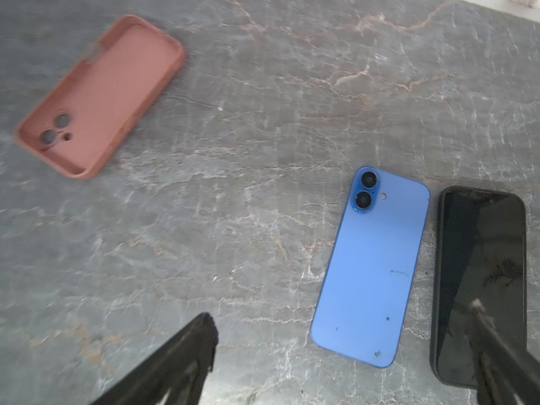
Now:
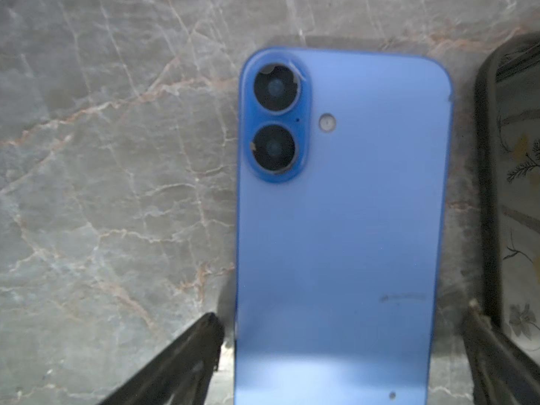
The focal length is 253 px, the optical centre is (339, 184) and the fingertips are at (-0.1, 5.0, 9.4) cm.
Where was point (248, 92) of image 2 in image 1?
[358, 178]
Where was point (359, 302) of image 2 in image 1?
[382, 270]
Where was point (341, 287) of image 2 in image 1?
[376, 261]
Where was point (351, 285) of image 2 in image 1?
[380, 261]
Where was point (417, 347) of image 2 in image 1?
[402, 297]
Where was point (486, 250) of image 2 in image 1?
[436, 264]
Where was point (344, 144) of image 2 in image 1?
[388, 205]
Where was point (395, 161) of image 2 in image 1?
[405, 217]
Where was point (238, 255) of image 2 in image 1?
[339, 236]
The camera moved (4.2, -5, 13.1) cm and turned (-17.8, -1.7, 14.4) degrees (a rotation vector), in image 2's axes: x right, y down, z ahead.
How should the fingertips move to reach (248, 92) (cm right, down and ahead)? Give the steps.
In image 1: (358, 178)
Lens distortion: small
Without the rotation = (358, 178) rotated by (17.8, 1.7, -14.4) degrees = (354, 91)
Disparity in x = 354 - 248 = 106 px
Pixels from centre = 354 - 339 = 15 px
Depth = (focal length × move right - pixels from centre × move ahead) / disparity = (253 × 4.2 - 15 × 13.1) / 106 = (1062.6 - 196.5) / 106 = 866.1 / 106 = 8.2 cm
Right of the camera ≈ -2.9 cm
Down from the camera ≈ -2.8 cm
Offset = (right, down, depth) - fingertips = (-2.9, -2.8, 8.2) - (-0.1, 5.0, 9.4) = (-2.8, -7.8, -1.2) cm
Between the fingers? no
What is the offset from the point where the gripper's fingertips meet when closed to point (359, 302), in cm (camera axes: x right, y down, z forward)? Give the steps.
In image 1: (382, 270)
Lens distortion: small
Without the rotation = (382, 270) rotated by (17.8, 1.7, -14.4) degrees = (397, 176)
Disparity in y = 176 - 302 = -126 px
Pixels from centre = 176 - 184 = -8 px
Depth = (focal length × move down - pixels from centre × move ahead) / disparity = (253 × (-5) - (-8) × 13.1) / (-126) = (-1265 - (-104.8)) / (-126) = -1160.2 / (-126) = 9.2 cm
Right of the camera ≈ 0.7 cm
Down from the camera ≈ 4.1 cm
Offset = (right, down, depth) - fingertips = (0.7, 4.1, 9.2) - (-0.1, 5.0, 9.4) = (0.8, -0.9, -0.2) cm
Between the fingers? yes
